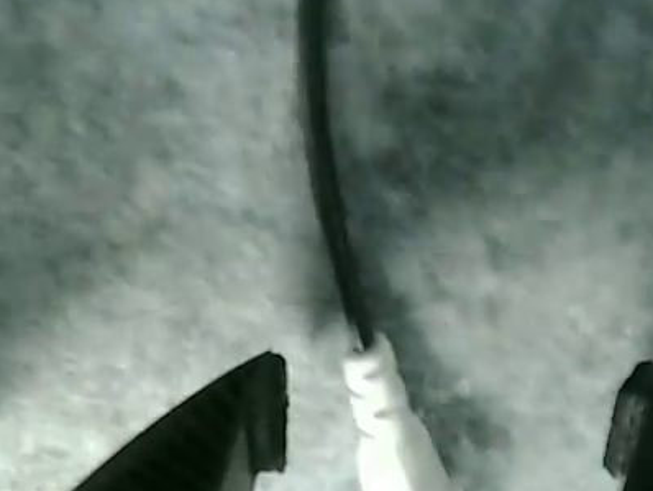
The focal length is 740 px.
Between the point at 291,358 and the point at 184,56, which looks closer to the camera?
the point at 184,56

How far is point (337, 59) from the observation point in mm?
107

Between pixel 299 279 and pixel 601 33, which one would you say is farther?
pixel 299 279

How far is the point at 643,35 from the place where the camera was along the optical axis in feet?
0.33

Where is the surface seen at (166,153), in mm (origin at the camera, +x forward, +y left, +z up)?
(116, 25, 14)

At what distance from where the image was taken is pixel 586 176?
0.11 metres

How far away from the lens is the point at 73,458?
0.15 metres

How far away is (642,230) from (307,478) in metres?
0.08

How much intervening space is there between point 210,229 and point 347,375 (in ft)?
0.11

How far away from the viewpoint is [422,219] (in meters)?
0.12

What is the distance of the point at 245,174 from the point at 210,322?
29mm

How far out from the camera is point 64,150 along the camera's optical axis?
0.383 feet

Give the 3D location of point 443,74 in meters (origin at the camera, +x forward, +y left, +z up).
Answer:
(0.106, -0.017, 0.025)

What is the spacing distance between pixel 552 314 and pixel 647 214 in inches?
0.89

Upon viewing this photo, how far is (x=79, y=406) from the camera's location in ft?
0.46

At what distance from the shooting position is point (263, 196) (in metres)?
0.12

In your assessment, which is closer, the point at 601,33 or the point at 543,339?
the point at 601,33

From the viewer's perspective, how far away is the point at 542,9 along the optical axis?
10.1 centimetres

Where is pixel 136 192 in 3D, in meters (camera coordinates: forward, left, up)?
(0.119, 0.030, 0.008)

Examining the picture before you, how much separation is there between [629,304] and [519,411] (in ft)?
0.09

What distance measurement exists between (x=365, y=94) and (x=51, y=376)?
3.08 inches
